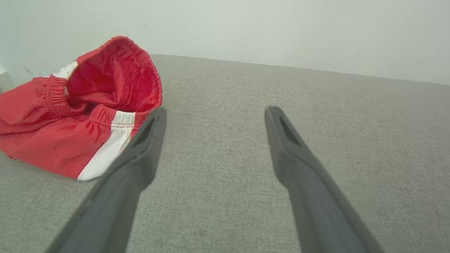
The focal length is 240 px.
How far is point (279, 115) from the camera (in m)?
0.101
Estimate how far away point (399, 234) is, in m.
0.202
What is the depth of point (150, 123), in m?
0.099
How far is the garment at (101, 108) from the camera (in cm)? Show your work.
Actual size ~ 17.6 cm
Edge pixels: (8, 154), (160, 80)
Apparent size = sqrt((160 - 8)**2 + (154 - 80)**2) = 169 px
Distance = focal length * actual size / apparent size = 240 * 17.6 / 169 = 25.0 cm
